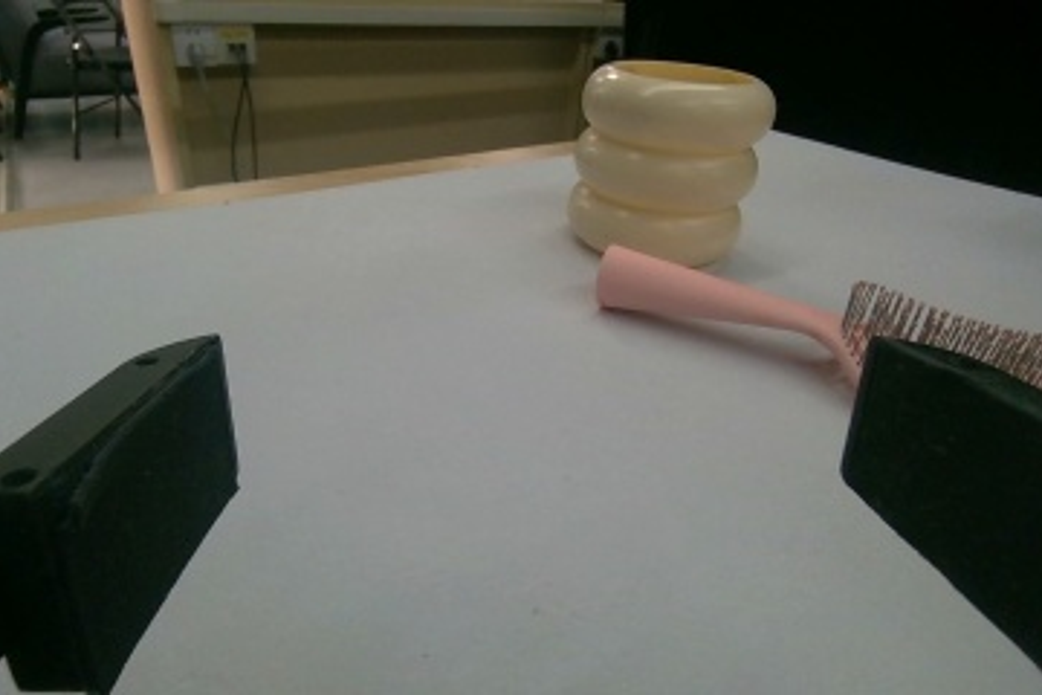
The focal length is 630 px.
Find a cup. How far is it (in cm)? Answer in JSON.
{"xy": [670, 160], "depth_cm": 32.4}
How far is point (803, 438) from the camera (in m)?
0.24
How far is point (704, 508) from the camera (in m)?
0.20
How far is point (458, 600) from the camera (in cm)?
16.7
